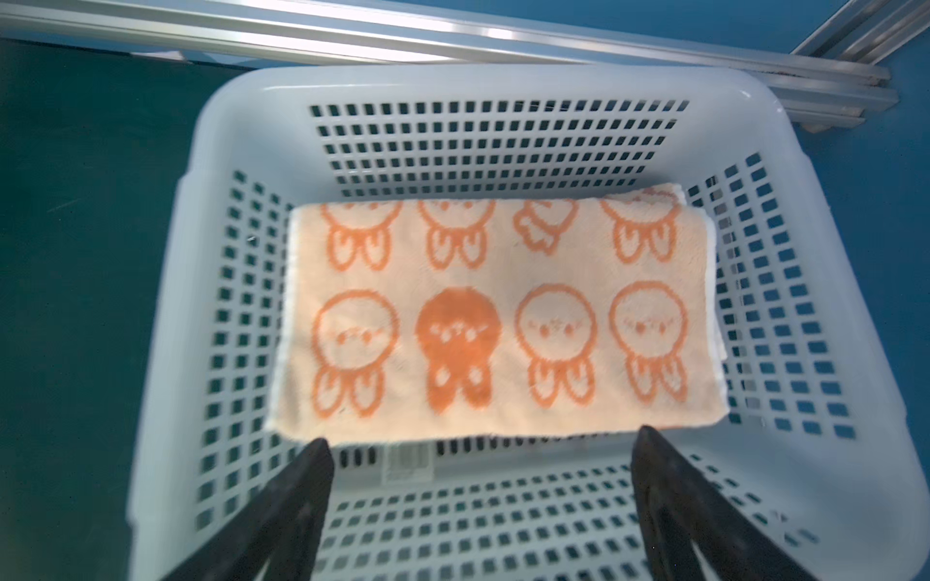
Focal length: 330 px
Input: Work out how far the towel at pixel (502, 317) is from the camera's viewpoint.
Output: 20 centimeters
Input: Aligning with the white basket at pixel (521, 507). Lateral correction? Vertical correction?
Output: Right 3 centimeters, down 12 centimeters
Input: Do we move right or left to line up with the towel at pixel (502, 317)?
Output: Right
Input: Tell me the along-axis distance from the gripper's tips to the white basket at pixel (521, 507).
Output: 5 centimeters
